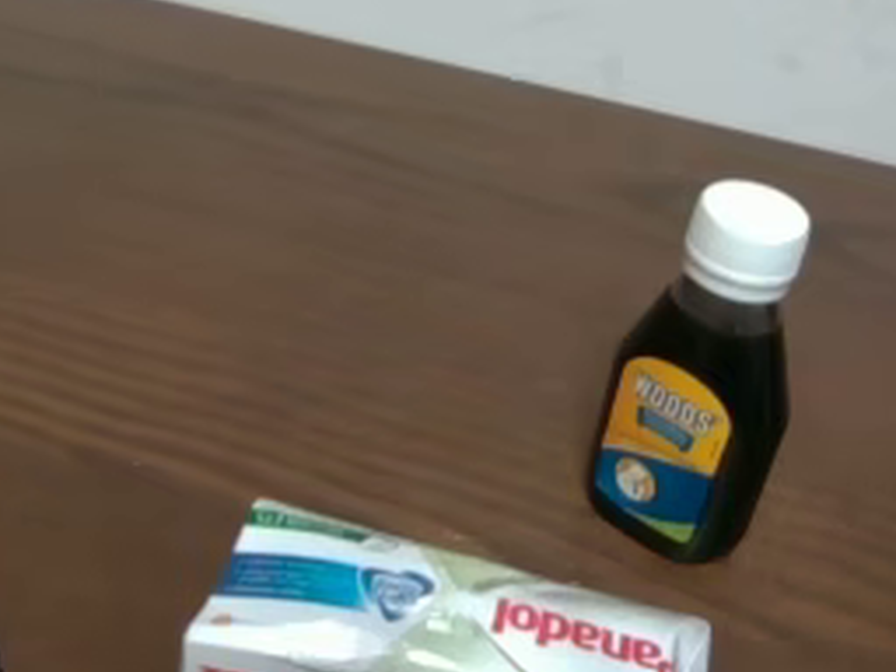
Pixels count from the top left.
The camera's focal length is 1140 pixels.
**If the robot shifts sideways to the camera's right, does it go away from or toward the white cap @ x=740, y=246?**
Toward

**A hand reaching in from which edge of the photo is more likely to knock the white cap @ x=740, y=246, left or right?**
Right

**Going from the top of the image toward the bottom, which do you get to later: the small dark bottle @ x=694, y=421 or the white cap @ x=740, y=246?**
The small dark bottle

